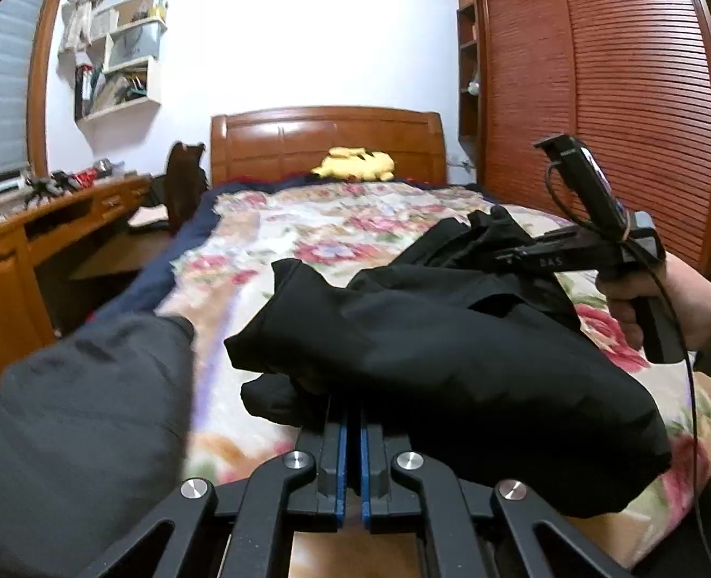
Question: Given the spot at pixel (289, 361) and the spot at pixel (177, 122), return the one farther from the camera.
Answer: the spot at pixel (177, 122)

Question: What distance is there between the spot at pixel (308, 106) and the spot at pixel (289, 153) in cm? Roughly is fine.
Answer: approximately 30 cm

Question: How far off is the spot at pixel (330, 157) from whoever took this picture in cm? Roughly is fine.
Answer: approximately 169 cm

